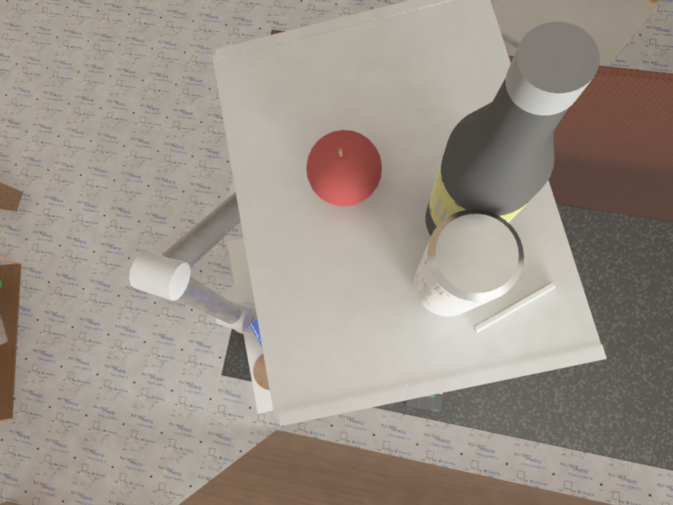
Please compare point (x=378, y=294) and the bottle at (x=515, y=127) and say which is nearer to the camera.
bottle at (x=515, y=127)
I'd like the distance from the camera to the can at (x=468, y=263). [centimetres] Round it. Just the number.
26
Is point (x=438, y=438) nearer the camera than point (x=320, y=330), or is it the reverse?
point (x=320, y=330)
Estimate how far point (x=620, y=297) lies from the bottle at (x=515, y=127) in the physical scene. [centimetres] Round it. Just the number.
100
